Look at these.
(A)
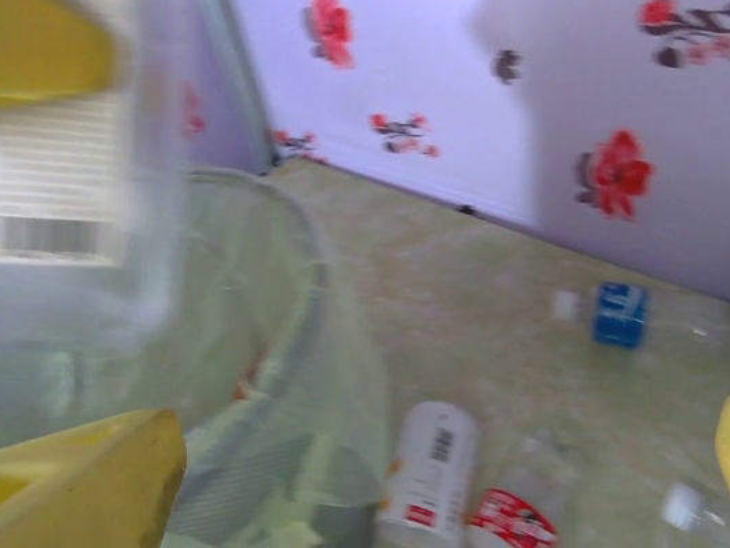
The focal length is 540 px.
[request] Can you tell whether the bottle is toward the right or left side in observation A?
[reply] right
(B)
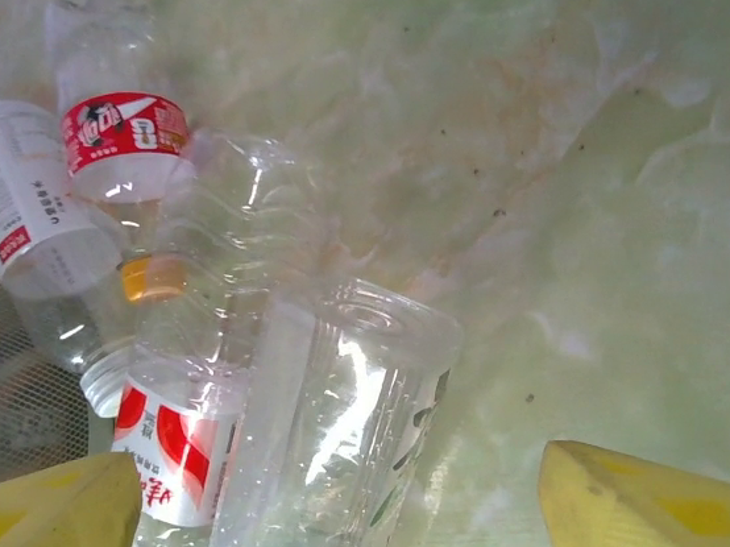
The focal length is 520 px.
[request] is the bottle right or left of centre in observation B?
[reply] left
